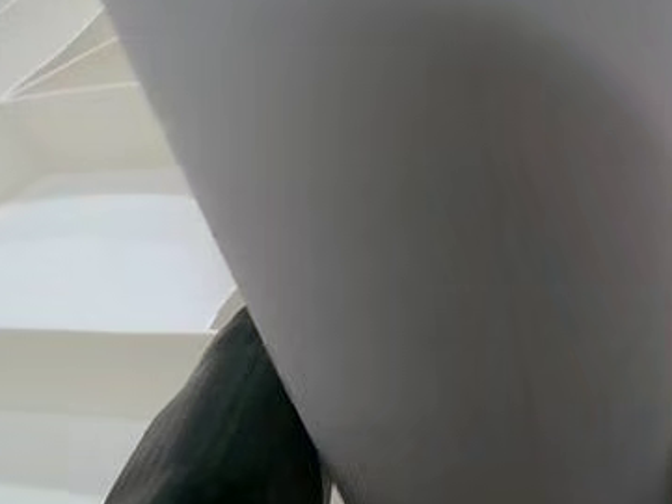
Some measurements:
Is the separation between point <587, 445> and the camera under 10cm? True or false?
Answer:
true
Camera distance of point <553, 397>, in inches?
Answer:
Close to 2.2in.
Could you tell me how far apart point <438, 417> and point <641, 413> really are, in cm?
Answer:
1.7cm
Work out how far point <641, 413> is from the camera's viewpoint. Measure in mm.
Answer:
60mm.
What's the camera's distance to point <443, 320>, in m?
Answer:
About 0.055m from the camera.
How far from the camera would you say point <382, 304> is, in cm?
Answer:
Estimated at 5.6cm.
